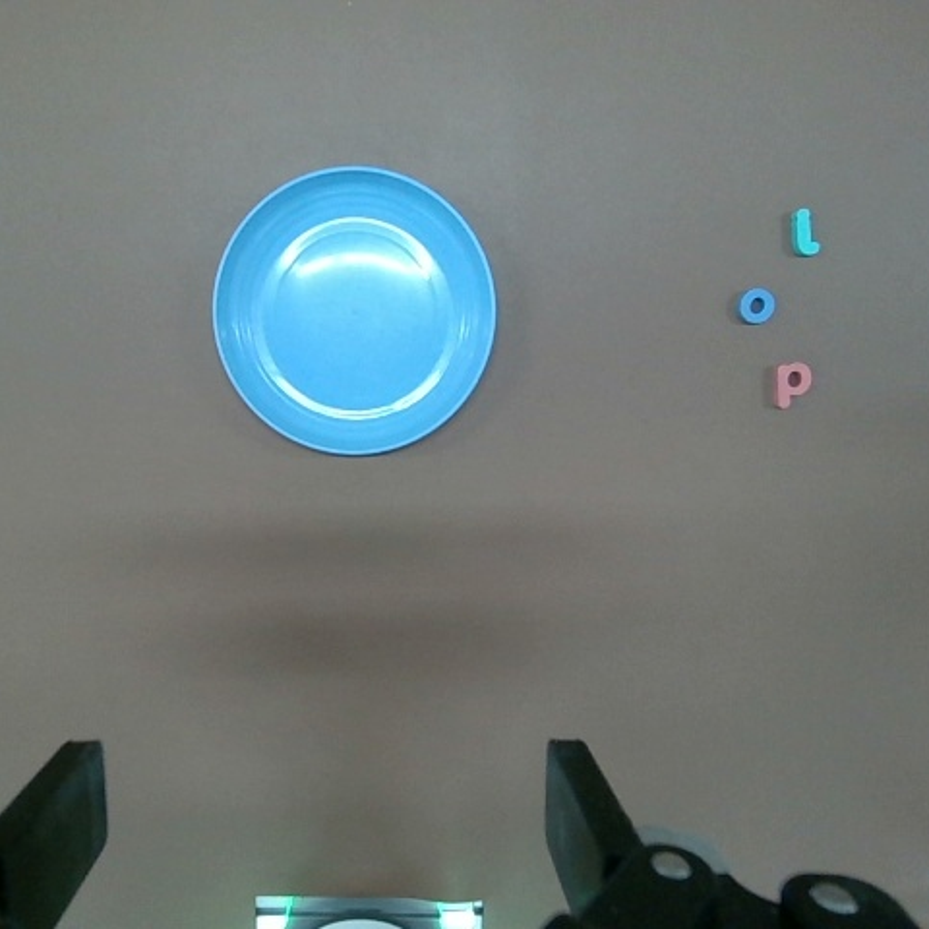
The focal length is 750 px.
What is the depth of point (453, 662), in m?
0.589
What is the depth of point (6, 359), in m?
0.551
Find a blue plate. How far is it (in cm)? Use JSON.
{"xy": [355, 285], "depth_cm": 53.6}
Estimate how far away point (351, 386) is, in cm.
54.7
